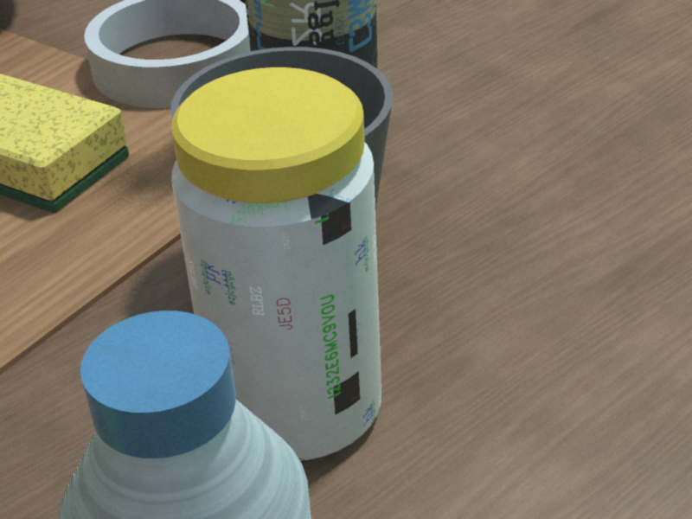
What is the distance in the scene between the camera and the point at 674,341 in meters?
0.44

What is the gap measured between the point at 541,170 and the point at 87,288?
216 millimetres

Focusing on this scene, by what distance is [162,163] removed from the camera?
1.794ft

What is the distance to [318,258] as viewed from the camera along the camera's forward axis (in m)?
0.34

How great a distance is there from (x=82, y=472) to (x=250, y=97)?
5.64 inches

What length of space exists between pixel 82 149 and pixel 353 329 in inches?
8.32

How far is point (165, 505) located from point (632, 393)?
23.4 cm

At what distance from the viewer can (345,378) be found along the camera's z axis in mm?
375

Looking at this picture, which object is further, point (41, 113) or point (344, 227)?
point (41, 113)

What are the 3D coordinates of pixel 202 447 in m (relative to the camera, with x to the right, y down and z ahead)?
(-0.029, 0.038, 0.231)

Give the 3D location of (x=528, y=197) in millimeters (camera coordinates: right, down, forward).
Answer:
(83, -28, 516)

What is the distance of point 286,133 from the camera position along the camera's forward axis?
0.33 meters

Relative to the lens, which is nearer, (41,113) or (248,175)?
(248,175)

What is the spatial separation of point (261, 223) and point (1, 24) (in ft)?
1.38

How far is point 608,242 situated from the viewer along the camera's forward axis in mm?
487

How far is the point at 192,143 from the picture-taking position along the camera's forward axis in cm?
32.7

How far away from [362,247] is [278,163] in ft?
0.15

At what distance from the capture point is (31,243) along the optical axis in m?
0.50

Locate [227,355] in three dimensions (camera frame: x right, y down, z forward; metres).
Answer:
(-0.024, 0.019, 0.229)

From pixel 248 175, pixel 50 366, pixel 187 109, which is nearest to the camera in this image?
pixel 248 175

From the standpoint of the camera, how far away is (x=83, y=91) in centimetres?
60.7

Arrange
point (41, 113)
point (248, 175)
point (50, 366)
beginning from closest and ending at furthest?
point (248, 175)
point (50, 366)
point (41, 113)

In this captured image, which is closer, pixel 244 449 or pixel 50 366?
pixel 244 449
